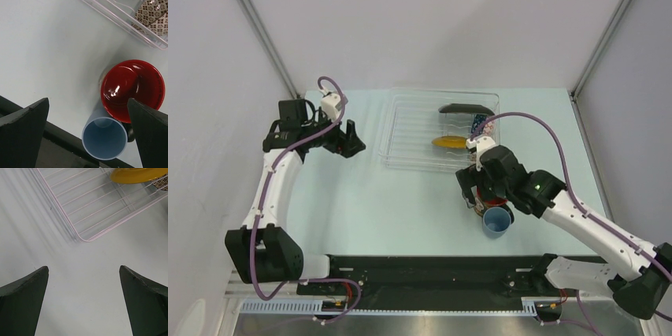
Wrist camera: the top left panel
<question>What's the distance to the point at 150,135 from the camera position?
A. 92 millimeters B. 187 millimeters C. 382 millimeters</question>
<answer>A</answer>
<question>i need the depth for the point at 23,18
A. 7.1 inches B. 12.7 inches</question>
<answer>B</answer>
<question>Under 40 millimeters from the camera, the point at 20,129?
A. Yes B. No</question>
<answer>B</answer>
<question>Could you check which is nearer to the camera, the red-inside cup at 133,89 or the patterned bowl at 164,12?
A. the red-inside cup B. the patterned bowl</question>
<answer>B</answer>
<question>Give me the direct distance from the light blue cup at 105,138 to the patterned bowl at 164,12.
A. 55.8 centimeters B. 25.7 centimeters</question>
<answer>B</answer>
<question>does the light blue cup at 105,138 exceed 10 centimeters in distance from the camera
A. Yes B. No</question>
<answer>A</answer>
